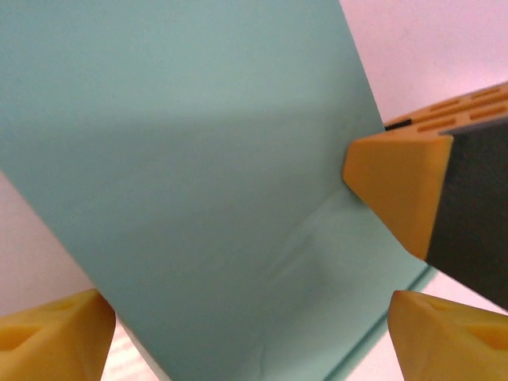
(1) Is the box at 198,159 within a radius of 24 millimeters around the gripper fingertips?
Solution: no
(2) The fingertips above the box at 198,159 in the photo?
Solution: no
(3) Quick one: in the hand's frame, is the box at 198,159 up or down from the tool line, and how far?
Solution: 43 millimeters up
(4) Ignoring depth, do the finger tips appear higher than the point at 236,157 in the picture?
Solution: no
